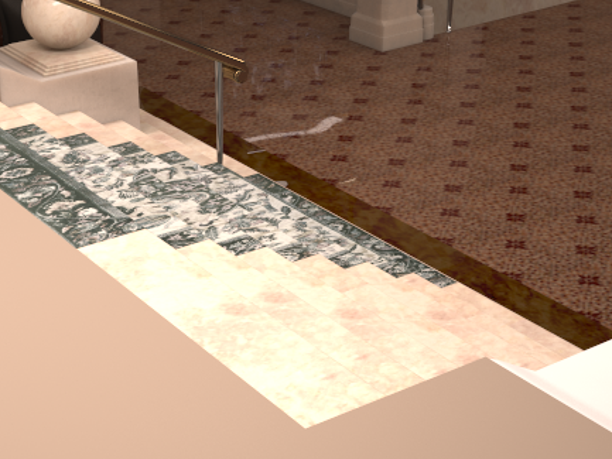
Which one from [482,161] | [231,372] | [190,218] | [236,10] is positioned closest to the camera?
[231,372]

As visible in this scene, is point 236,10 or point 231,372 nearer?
point 231,372

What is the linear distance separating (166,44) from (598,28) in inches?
147

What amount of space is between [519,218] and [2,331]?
402cm

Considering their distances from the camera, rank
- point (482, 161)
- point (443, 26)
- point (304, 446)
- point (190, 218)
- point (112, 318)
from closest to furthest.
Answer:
point (304, 446), point (112, 318), point (190, 218), point (482, 161), point (443, 26)

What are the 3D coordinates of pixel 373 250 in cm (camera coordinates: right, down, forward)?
(35, 11, 657)

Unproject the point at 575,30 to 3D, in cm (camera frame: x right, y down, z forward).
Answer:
(230, -171, 1113)

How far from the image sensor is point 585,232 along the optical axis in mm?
7485

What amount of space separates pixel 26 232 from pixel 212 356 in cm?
131

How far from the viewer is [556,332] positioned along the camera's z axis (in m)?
6.43

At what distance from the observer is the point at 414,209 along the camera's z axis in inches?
305

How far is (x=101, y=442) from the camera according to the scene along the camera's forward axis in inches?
151

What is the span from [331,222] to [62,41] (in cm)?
207

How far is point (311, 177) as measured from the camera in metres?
8.21

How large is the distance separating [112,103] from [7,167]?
2051mm

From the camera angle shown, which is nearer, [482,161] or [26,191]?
[26,191]

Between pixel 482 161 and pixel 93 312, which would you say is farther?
pixel 482 161

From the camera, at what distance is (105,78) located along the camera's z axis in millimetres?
7725

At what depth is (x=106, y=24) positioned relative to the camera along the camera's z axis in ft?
37.5

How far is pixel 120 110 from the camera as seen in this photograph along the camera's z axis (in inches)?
310

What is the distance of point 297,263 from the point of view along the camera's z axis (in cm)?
581

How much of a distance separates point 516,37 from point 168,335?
720 centimetres

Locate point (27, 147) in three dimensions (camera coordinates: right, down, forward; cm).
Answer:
(-138, -41, 607)
